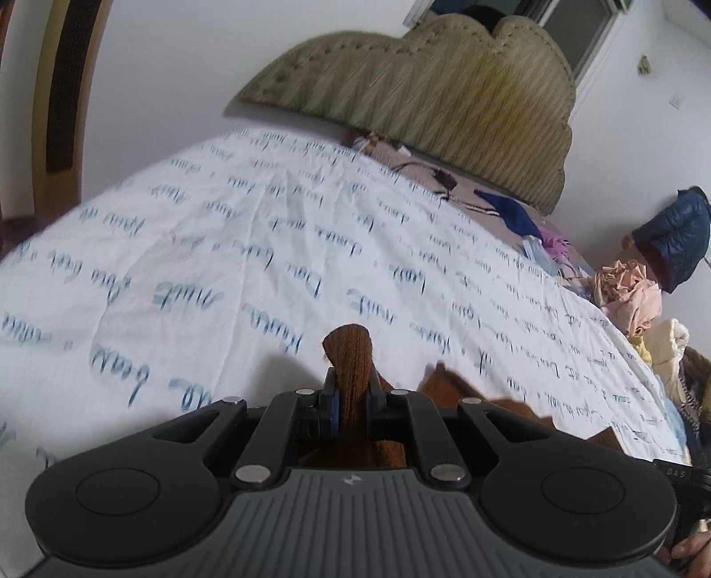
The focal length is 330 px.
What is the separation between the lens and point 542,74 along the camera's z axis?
3.267 feet

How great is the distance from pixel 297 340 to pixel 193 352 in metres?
0.065

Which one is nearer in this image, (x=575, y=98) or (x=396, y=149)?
(x=396, y=149)

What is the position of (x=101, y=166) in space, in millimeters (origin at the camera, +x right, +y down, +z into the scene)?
(-674, -356, 676)

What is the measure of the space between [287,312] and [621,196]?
7.687 feet

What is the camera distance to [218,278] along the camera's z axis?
0.208m

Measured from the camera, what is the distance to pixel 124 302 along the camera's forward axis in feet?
0.551

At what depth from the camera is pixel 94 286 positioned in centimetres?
16.8

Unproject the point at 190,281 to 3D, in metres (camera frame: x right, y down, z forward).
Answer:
(-0.101, -0.010, 0.197)

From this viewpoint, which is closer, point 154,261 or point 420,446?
point 420,446

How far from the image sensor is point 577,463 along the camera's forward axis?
0.054 metres

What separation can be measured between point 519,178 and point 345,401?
1.741 metres

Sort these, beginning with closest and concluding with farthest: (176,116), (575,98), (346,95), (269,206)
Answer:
(269,206) < (176,116) < (346,95) < (575,98)

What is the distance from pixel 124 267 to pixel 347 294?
16.7cm

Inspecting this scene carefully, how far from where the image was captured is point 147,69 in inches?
22.01

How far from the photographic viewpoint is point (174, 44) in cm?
54.7

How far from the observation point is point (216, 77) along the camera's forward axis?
0.669 meters

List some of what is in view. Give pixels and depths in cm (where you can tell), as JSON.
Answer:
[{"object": "dark blue jacket", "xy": [676, 240]}, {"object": "padded olive headboard", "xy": [436, 102], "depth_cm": 95.9}, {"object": "small brown knitted garment", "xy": [449, 391], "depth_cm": 23.7}, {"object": "white quilt", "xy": [267, 249], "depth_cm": 25.3}]
